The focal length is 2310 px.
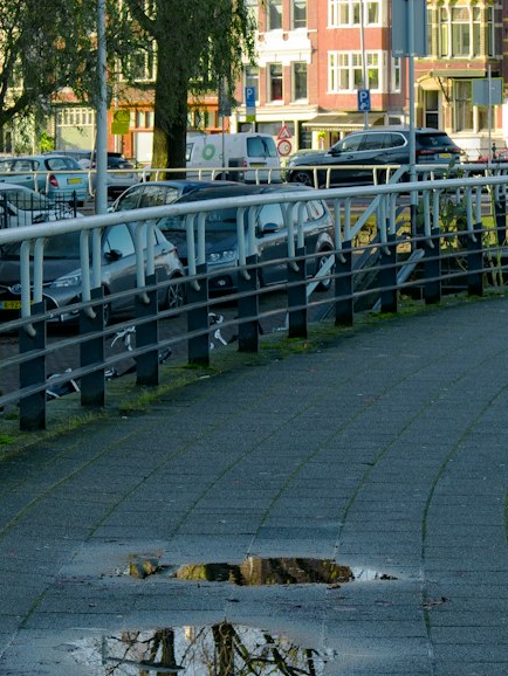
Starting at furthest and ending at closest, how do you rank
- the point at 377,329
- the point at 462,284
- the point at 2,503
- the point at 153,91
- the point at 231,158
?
the point at 231,158 > the point at 153,91 > the point at 462,284 > the point at 377,329 > the point at 2,503

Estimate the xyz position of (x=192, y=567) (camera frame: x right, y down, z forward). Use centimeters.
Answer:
(-23, 86, 859)

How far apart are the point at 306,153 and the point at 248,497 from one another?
58.4m

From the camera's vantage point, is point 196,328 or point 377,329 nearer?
point 196,328

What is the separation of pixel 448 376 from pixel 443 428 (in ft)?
8.57

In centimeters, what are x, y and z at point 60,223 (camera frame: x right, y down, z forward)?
(-104, -61, 1240)

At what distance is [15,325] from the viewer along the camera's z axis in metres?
11.6

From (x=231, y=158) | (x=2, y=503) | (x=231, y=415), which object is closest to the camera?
(x=2, y=503)

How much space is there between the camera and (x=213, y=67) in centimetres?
4112

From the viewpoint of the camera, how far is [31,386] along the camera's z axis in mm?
12083

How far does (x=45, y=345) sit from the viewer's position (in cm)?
1211

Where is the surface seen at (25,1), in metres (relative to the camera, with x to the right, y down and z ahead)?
(-3.68, -5.42, 37.21)

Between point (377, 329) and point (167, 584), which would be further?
point (377, 329)

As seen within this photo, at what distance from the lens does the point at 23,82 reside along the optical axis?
37.2 meters

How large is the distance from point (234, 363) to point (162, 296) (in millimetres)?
1119

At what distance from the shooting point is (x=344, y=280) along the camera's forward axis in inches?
727

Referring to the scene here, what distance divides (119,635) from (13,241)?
457 centimetres

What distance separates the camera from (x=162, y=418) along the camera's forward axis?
13.0 meters

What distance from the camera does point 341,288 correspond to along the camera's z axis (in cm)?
1855

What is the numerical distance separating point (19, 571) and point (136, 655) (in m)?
1.44

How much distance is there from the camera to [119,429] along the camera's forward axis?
41.0ft

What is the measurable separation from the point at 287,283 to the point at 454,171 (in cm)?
2602

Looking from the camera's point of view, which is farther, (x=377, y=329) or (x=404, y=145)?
(x=404, y=145)
